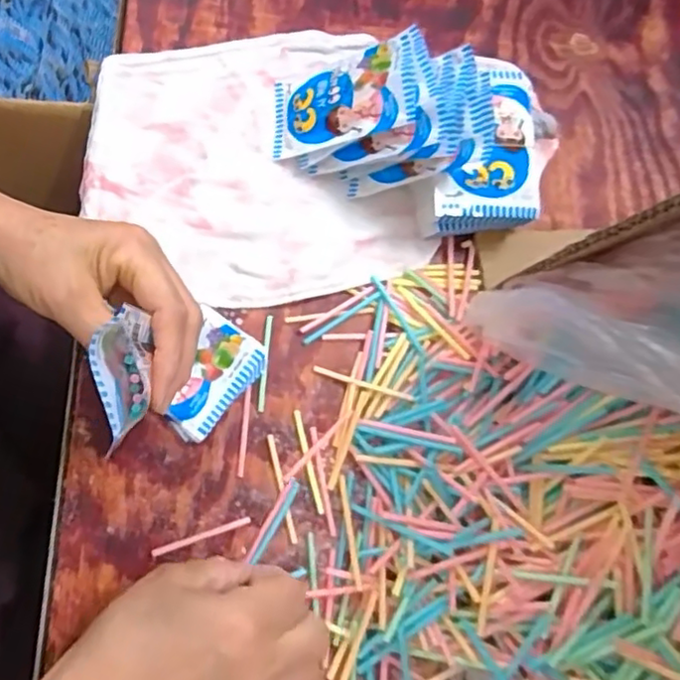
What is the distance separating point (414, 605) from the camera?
0.41 m

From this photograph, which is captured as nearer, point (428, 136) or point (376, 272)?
point (428, 136)

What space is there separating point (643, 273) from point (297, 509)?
0.23 metres

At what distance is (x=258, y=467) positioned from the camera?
41.1 cm

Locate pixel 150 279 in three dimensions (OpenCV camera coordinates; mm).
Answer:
(-94, -30, 294)

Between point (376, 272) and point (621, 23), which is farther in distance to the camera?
point (621, 23)

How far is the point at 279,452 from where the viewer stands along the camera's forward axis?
0.42 meters

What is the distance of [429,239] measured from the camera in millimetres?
460

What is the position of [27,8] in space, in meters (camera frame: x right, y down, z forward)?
(-0.311, -0.333, 0.532)

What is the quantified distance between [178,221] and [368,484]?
20.8 centimetres

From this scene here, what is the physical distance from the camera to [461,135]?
398 millimetres

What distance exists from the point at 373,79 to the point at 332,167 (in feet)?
0.21

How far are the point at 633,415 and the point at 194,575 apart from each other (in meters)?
0.27

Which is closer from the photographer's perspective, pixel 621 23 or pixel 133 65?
pixel 133 65

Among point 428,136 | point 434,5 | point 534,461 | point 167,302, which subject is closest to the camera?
point 167,302

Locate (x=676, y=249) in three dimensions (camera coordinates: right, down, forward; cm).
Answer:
(17.5, -5.6, 39.2)

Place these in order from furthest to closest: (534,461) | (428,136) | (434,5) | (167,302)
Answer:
1. (434,5)
2. (534,461)
3. (428,136)
4. (167,302)

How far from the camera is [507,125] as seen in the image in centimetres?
43.7

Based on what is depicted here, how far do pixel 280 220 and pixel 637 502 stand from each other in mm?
258

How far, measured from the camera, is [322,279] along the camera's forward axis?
0.43 meters

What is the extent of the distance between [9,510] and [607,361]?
15.25 inches

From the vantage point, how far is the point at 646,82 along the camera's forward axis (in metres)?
0.54

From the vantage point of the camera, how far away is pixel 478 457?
42.7 centimetres
